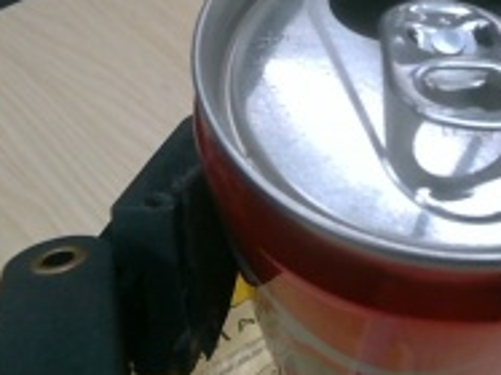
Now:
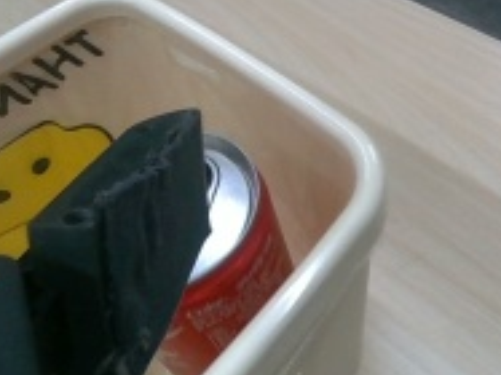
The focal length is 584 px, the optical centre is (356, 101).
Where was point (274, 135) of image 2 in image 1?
hidden
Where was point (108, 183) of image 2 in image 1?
on the gripper
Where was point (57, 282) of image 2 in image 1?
on the gripper
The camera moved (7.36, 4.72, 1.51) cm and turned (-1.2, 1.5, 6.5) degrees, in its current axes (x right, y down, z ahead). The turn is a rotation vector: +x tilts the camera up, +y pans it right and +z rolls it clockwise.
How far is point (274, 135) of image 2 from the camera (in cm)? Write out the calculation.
Match in image 1: hidden, so can't triangulate
Depth by eye: about 22.0 cm
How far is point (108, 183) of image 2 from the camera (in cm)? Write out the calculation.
Match in image 1: it moves with the camera, so can't triangulate
Depth by eye: about 7.2 cm
